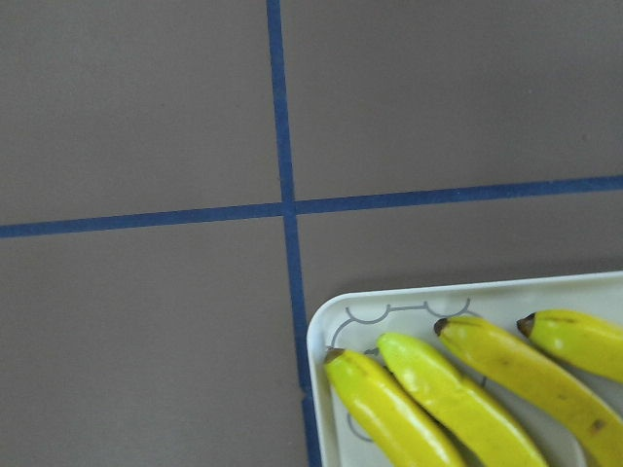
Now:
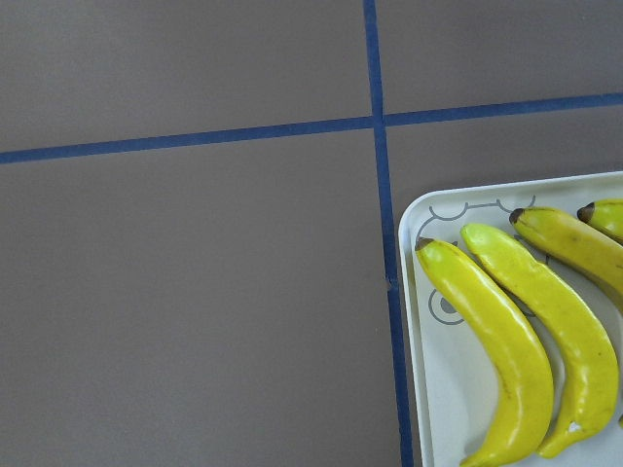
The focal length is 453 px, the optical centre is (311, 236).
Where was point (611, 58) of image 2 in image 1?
[563, 136]
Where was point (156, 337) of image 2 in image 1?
[51, 441]
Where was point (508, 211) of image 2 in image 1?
[436, 316]
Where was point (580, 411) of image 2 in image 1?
out of view
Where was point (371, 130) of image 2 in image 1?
[281, 218]
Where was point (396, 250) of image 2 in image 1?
[310, 356]
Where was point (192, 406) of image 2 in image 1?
out of view
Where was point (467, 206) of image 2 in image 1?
[390, 309]
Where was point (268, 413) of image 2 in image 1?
out of view
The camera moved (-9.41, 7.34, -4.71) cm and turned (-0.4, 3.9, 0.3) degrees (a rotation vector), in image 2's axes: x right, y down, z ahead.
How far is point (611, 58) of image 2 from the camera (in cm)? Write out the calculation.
Same point in image 1: (563, 136)
Lens distortion: small
Corrected for the turn = (563, 136) rotated by (0.4, -3.9, -0.3) degrees = (524, 135)
Disparity in x = 524 - 611 = -87 px
Pixels from centre = 524 - 311 = 213 px
Depth = (focal length × move right - pixels from centre × move ahead) / disparity = (453 × (-9.41) - 213 × (-4.71)) / (-87) = (-4262.73 - (-1003.23)) / (-87) = -3259.5 / (-87) = 37.5 cm
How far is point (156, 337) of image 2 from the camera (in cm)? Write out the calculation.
Same point in image 1: (51, 441)
Lens distortion: small
Corrected for the turn = (51, 441) rotated by (0.4, -3.9, -0.3) degrees = (10, 447)
Disparity in x = 10 - 156 = -146 px
Pixels from centre = 10 - 311 = -301 px
Depth = (focal length × move right - pixels from centre × move ahead) / disparity = (453 × (-9.41) - (-301) × (-4.71)) / (-146) = (-4262.73 - 1417.71) / (-146) = -5680.44 / (-146) = 38.9 cm
